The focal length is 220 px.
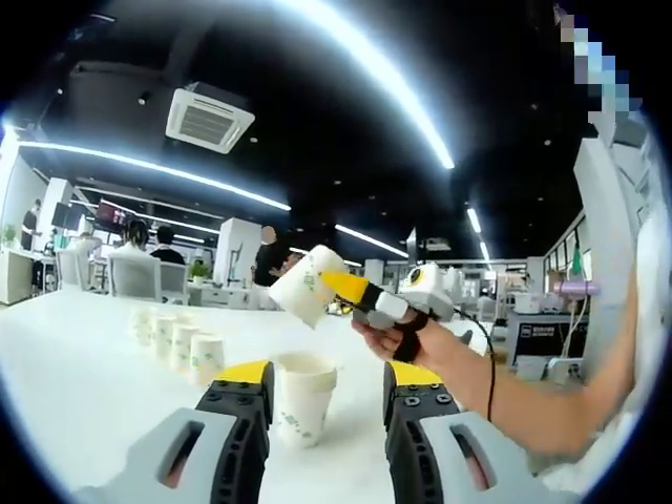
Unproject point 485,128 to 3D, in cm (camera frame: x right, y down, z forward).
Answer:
(166.5, -146.6, 165.9)

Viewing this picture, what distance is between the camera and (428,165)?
2612 mm

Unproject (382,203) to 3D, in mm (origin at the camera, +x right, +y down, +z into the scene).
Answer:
(904, -1089, 3881)

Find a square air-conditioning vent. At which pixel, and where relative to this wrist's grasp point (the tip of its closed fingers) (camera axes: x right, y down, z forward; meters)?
(208, 119), offset (-1.278, -1.528, 1.538)

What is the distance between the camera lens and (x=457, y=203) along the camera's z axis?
338.6 centimetres

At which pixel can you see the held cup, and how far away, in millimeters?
(305, 286), 239 millimeters

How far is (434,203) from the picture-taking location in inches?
139.86

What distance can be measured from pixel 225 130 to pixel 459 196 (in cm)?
356.7

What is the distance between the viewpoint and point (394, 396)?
0.08 metres

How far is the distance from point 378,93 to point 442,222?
326.6cm

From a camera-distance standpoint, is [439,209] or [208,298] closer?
[208,298]

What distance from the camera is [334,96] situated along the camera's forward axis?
1726 millimetres

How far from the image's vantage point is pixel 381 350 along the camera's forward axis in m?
0.28

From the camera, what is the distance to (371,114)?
193.9 cm

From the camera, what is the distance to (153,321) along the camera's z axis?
315mm

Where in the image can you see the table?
[74, 362]

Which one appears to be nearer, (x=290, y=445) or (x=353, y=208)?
(x=290, y=445)

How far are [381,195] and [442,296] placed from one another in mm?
3635

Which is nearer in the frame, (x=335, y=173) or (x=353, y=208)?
(x=335, y=173)

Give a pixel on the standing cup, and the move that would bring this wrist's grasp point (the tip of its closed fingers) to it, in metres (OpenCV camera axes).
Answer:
[303,397], offset (-0.024, 0.074, 0.053)

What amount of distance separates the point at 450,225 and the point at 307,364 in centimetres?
487.4
